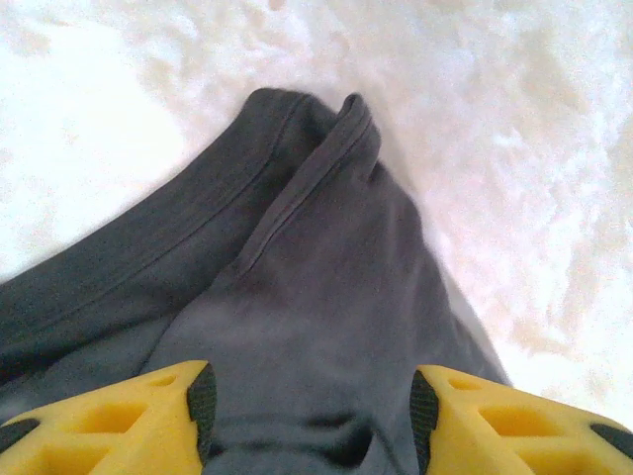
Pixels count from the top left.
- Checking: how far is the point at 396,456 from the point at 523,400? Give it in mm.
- Approximately 151mm.
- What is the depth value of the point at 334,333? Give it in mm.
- About 184mm.
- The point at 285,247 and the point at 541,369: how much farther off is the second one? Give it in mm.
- by 51mm
